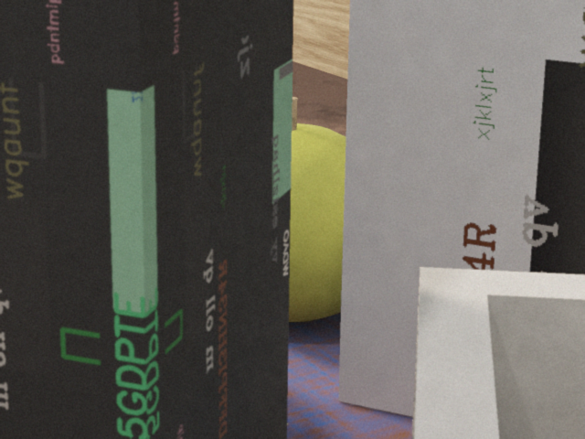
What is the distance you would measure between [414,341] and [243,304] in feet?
0.384

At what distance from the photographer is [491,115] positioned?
0.365 m

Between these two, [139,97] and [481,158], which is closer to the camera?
[139,97]

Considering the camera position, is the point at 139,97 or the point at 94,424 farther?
the point at 94,424

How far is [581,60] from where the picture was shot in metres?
0.351

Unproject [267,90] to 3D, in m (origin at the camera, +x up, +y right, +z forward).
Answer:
(0.025, -0.005, 0.283)

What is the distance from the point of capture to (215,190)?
0.264 meters

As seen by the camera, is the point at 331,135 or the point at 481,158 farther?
the point at 331,135

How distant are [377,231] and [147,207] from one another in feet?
0.523

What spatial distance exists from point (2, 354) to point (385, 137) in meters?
0.154

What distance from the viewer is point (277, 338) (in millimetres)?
309

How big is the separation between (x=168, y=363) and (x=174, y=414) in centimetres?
1.1

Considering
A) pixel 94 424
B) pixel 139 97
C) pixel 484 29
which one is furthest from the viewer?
pixel 484 29

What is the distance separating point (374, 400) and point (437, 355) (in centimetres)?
14.5

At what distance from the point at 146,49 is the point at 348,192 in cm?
16.6

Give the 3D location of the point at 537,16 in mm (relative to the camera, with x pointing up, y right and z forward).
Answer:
(50, 60, 352)

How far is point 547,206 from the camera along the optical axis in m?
0.366

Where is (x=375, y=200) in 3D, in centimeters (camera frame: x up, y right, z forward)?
(0.5, 2.2, 38.6)

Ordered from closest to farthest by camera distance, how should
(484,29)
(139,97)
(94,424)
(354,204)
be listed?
(139,97) < (94,424) < (484,29) < (354,204)

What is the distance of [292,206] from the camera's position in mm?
430

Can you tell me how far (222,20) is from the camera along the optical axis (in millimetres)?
257

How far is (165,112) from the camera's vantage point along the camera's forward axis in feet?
0.781

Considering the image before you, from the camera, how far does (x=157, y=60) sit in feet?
0.762
